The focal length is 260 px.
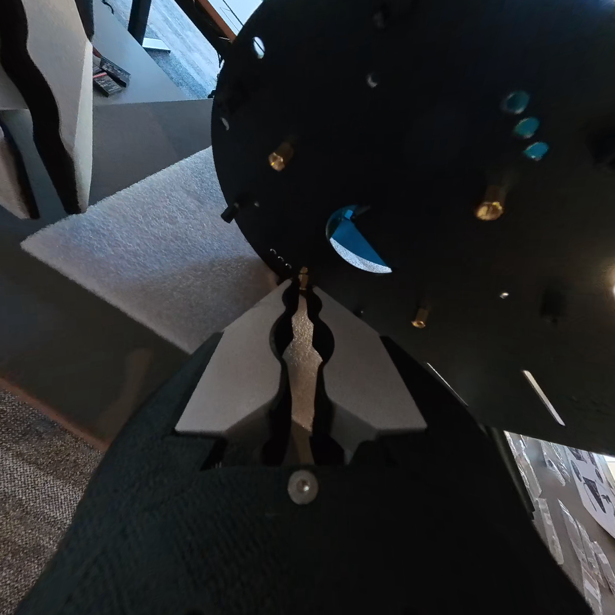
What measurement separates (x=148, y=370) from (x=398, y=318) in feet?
0.421

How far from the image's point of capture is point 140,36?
1.642 meters

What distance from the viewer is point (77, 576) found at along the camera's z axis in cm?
4.0

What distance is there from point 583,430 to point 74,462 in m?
1.166

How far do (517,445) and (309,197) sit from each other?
0.431 m

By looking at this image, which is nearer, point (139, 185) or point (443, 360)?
point (139, 185)

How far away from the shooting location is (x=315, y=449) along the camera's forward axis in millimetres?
144

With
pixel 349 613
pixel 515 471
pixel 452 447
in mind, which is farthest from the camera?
pixel 515 471

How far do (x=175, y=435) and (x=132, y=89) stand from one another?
888 millimetres

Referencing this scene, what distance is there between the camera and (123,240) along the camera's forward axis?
0.121m

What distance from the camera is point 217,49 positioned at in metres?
1.253

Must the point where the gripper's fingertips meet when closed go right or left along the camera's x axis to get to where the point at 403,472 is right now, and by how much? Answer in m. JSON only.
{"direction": "right", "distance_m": 0.021}

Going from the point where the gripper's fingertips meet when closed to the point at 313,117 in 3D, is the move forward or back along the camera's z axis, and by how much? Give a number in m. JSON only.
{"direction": "back", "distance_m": 0.071}

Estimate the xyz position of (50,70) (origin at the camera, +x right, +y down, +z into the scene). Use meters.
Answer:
(-0.089, -0.082, 0.089)

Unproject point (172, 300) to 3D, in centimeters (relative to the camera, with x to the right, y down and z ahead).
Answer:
(-6.6, -0.3, 12.5)

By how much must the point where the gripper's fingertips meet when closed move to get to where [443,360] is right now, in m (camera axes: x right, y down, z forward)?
(0.089, 0.047, 0.012)

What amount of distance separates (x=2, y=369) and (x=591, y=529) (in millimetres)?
715

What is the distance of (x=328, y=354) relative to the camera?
10.0 centimetres

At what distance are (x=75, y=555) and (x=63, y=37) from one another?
0.154 meters

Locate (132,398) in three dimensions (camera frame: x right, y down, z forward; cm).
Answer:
(-6.9, 3.6, 10.2)

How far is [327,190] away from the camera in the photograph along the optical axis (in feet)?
0.331

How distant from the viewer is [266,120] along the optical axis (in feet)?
0.299

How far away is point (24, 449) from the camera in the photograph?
74.4 cm

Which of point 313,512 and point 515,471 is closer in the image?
point 313,512

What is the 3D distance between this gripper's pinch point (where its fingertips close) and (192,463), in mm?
110

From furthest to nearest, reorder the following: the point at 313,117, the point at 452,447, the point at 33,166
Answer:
the point at 33,166
the point at 313,117
the point at 452,447
